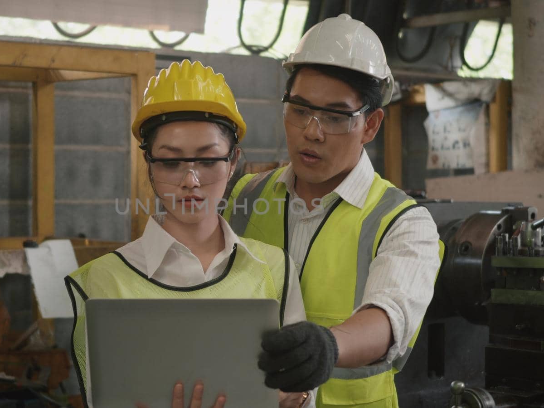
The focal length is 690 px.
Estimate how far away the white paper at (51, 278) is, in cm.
244.3
